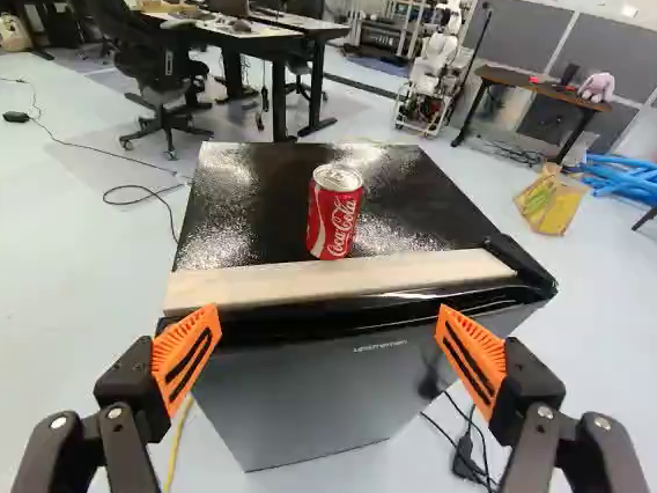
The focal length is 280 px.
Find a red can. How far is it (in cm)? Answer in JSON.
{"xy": [334, 190], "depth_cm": 27.8}
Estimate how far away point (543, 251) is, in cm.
175.0
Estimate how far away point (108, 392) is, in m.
0.11
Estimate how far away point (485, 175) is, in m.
2.43
